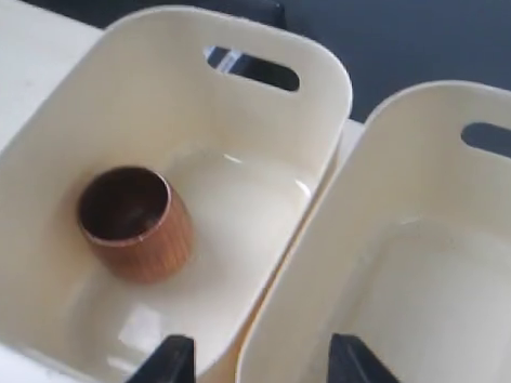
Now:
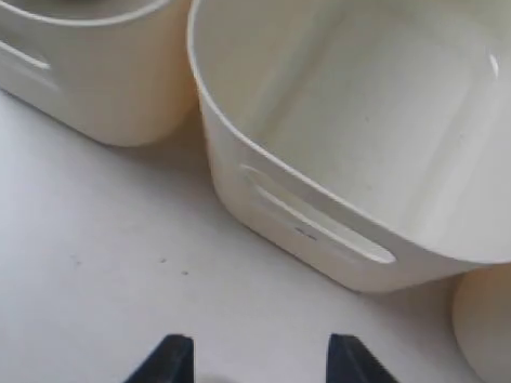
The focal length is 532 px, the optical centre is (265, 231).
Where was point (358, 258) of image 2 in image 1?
out of view
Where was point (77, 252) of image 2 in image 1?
out of view
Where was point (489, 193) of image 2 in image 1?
out of view
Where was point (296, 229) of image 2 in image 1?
out of view
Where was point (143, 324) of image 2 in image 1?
out of view
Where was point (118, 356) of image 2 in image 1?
out of view
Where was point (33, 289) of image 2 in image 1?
out of view
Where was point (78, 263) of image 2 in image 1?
out of view
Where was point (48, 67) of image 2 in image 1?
out of view
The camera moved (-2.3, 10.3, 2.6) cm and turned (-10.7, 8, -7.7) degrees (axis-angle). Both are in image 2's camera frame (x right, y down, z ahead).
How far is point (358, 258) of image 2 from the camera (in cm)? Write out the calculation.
Match in image 1: out of view, so can't triangulate
Depth ≈ 26.0 cm
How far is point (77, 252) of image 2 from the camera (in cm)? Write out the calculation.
Match in image 1: out of view, so can't triangulate
Depth ≈ 32.7 cm
